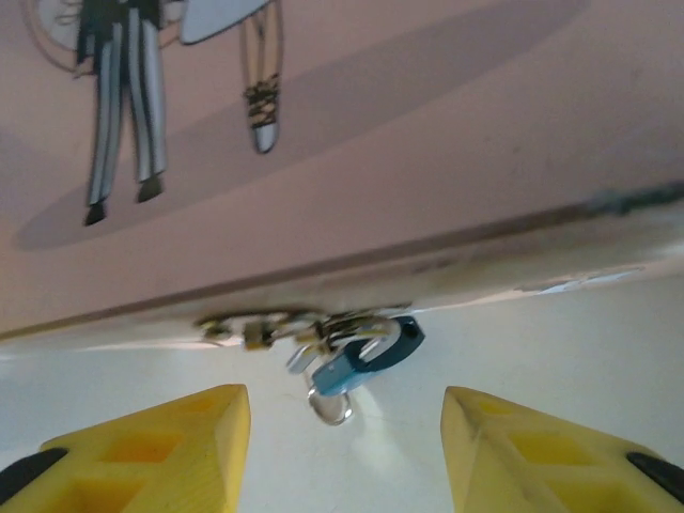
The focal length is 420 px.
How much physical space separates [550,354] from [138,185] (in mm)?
104

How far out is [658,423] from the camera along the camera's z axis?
96 mm

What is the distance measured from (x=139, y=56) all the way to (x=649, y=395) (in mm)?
130

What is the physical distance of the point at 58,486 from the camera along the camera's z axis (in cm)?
5.3

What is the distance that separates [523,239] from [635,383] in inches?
3.47

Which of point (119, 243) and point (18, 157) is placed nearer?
point (119, 243)

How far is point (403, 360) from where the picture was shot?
5.07 inches

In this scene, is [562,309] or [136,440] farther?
[562,309]

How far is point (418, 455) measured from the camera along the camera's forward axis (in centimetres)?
12.2

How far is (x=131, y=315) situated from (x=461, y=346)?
0.293ft

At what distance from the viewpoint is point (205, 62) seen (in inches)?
2.52

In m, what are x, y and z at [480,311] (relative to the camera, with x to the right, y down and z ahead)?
(0.040, 0.016, 0.119)

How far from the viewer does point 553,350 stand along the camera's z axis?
0.109 metres

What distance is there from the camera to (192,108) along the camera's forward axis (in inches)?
2.51

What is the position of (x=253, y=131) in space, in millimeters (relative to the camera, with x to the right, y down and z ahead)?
(-12, -17, 56)

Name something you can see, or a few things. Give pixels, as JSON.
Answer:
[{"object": "small blue padlock", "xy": [360, 360]}]

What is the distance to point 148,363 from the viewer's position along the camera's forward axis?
18.8 centimetres

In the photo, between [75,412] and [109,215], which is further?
[75,412]
